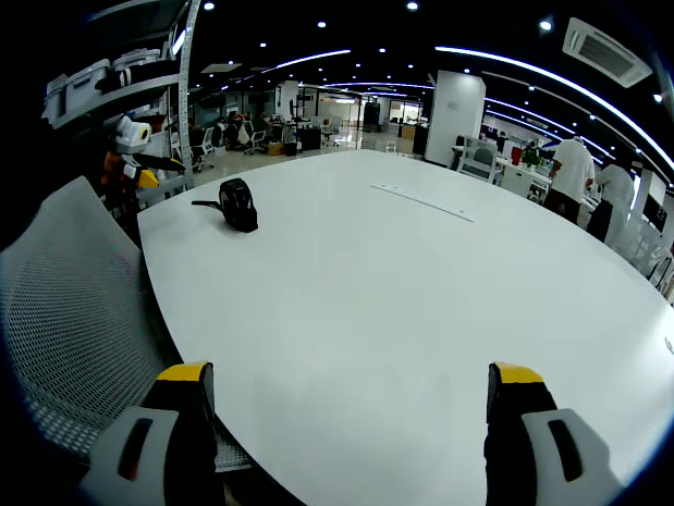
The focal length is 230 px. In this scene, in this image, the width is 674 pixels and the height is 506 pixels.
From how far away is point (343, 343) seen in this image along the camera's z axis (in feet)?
0.731

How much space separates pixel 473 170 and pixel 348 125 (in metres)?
4.001

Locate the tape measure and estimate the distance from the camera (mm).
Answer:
(239, 204), 376 mm

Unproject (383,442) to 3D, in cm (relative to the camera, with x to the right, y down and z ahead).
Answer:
(3.7, 15.2, 13.7)

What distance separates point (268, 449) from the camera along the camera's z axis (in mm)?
126

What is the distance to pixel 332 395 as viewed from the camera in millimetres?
174

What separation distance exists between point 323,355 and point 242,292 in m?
0.136

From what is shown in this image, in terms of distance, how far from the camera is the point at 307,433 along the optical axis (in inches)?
5.62

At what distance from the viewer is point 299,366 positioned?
198 mm

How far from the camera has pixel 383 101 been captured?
17.464 feet

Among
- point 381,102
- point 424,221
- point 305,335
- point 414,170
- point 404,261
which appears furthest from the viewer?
point 381,102

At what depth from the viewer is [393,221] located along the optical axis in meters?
0.458

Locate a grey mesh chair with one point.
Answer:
(62,319)

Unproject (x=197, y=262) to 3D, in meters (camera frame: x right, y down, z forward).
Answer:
(-0.222, 0.014, 0.320)

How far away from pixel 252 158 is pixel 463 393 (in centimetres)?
478.3

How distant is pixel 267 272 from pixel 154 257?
24.1cm

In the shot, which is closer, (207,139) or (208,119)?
(207,139)

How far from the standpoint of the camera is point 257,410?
155 mm
